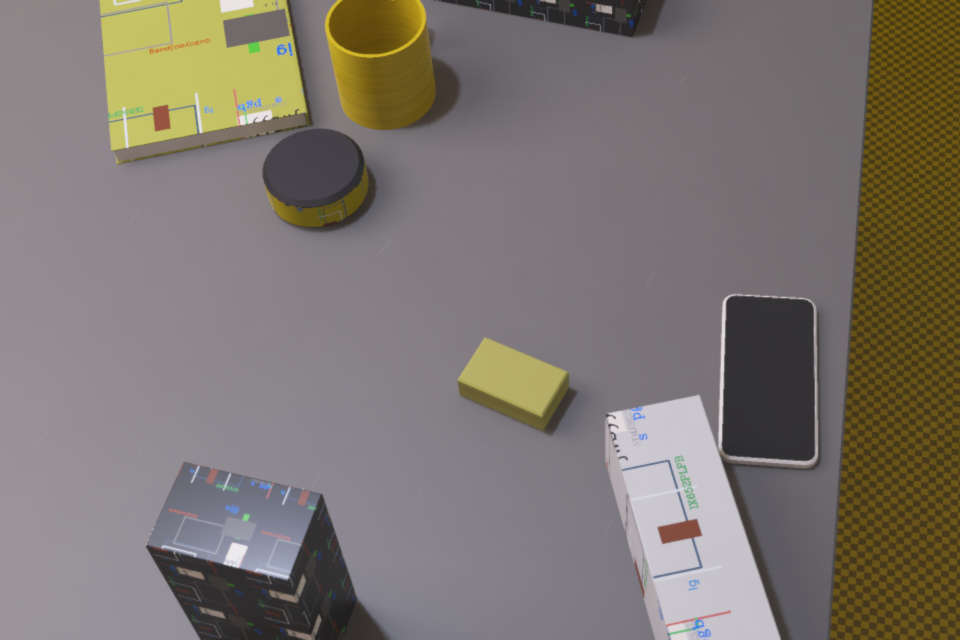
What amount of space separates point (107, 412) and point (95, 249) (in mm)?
162

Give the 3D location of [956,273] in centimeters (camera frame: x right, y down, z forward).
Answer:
(64.7, -6.3, 197.1)

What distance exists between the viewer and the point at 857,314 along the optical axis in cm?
194.4

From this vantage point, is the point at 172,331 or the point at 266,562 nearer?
the point at 266,562

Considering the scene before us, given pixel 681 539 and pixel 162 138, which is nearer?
pixel 681 539

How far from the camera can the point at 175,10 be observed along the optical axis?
133.6cm

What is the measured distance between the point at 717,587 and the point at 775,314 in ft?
0.877

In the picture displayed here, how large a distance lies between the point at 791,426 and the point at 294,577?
0.397 m

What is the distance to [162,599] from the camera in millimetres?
1023

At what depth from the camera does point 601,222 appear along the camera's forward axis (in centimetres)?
118.6

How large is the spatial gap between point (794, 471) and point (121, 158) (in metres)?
0.628

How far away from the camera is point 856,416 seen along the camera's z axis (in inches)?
73.09

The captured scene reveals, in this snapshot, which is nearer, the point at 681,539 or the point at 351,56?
the point at 681,539

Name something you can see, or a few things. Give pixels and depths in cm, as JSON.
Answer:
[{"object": "can", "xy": [315, 178], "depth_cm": 118.8}, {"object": "block", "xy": [513, 383], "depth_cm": 107.7}]

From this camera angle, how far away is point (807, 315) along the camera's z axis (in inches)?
43.77

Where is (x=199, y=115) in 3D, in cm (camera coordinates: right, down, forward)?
(-24.3, -17.7, 125.9)

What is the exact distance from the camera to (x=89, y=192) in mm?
1242

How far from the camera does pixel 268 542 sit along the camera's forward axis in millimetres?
868
